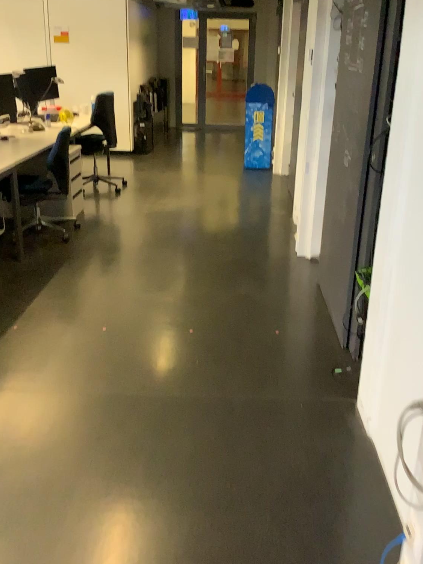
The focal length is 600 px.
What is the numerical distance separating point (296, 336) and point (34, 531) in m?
1.86

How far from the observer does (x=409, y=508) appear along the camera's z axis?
5.55 feet

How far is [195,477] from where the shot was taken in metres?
2.30

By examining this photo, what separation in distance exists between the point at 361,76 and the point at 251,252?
2.09m

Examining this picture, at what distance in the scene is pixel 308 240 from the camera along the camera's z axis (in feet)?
15.4

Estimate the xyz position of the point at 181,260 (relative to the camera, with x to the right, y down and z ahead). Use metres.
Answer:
(-0.23, -0.17, 4.59)

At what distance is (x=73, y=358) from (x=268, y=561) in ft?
5.21

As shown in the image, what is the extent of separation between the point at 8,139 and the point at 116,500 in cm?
361

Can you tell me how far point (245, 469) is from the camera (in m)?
2.35

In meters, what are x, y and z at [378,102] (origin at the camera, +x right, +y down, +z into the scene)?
(0.75, -0.80, 2.65)

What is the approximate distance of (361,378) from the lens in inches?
105

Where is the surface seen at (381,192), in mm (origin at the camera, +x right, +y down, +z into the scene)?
(737, -387, 2578)

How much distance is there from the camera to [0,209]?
178 inches

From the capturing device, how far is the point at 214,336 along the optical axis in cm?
343

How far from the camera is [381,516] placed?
2126 millimetres

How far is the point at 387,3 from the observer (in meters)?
2.45

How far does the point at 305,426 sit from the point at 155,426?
2.12 ft

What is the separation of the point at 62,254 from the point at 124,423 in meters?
2.35

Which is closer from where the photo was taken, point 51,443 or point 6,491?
point 6,491
